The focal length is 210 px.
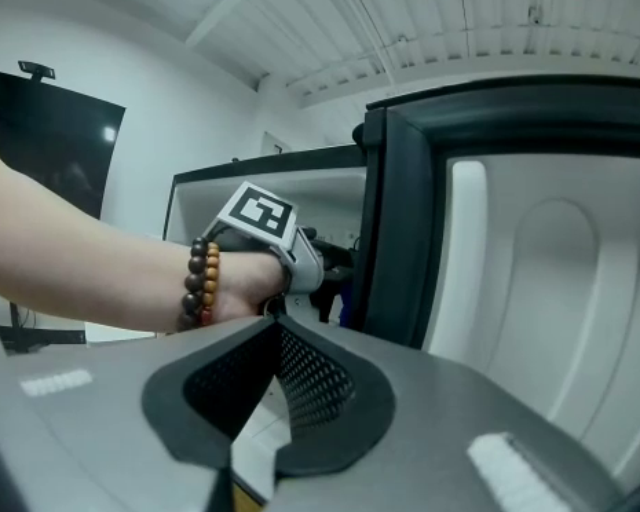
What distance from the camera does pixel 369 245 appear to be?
4.25 inches

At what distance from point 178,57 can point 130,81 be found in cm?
55.2

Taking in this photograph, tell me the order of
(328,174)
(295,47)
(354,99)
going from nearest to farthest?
1. (328,174)
2. (295,47)
3. (354,99)

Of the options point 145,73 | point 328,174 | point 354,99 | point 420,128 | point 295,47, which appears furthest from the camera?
point 354,99

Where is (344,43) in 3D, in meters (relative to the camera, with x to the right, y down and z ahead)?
(0.335, -1.897, 1.327)

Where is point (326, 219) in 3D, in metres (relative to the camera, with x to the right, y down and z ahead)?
(0.014, -0.069, 0.398)

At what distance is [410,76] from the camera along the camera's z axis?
154.5 cm

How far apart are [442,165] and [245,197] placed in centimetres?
15.8

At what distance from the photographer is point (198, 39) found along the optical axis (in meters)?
1.03

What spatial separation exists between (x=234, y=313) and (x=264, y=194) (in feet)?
0.38

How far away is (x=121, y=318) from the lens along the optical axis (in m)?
0.10

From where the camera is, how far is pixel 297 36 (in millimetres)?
1254

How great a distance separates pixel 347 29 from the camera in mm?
1162

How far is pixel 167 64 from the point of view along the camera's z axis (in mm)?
998

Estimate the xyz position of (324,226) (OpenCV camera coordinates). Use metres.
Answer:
(0.009, -0.057, 0.403)

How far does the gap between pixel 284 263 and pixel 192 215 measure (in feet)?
1.02

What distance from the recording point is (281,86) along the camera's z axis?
193.2cm

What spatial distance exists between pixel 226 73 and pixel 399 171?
2.51 meters

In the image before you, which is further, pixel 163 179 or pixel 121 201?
pixel 163 179

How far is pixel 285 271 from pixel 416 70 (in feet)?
7.96

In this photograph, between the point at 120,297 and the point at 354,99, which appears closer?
the point at 120,297

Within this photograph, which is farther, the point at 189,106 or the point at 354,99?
the point at 354,99

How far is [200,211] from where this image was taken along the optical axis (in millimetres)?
375
